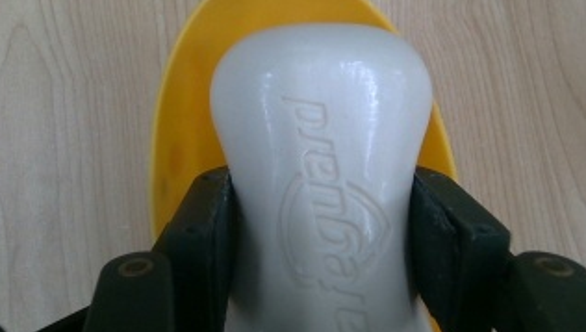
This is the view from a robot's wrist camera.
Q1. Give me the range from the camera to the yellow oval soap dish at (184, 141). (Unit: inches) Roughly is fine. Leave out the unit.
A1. 4

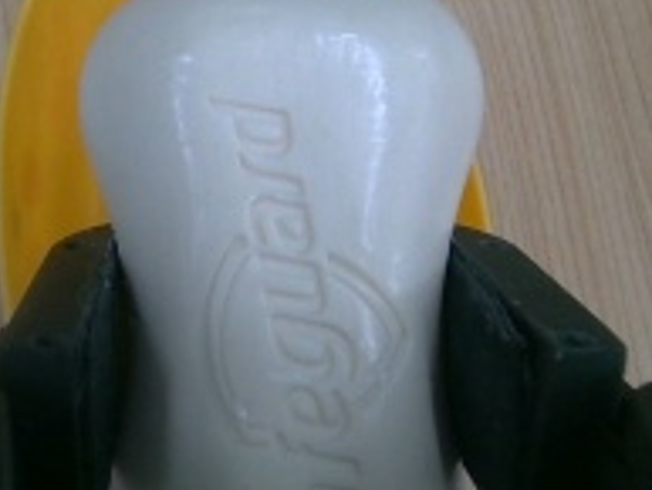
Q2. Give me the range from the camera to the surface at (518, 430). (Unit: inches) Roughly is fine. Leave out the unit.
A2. 3

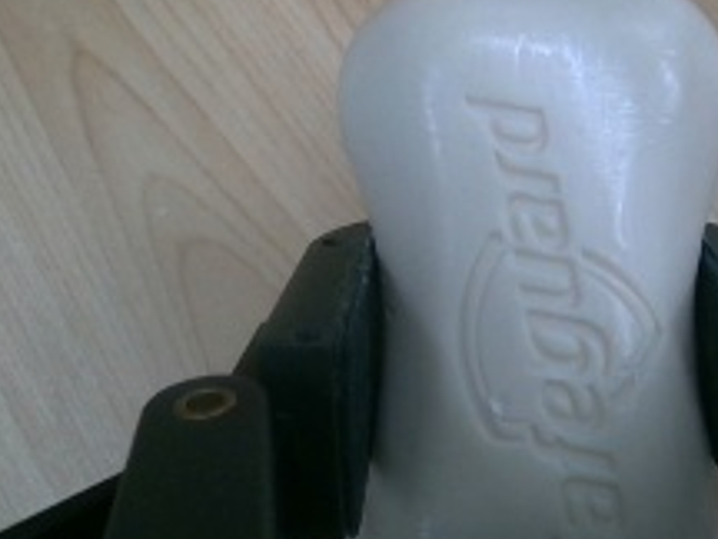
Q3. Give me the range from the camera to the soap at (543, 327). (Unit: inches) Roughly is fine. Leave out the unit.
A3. 3

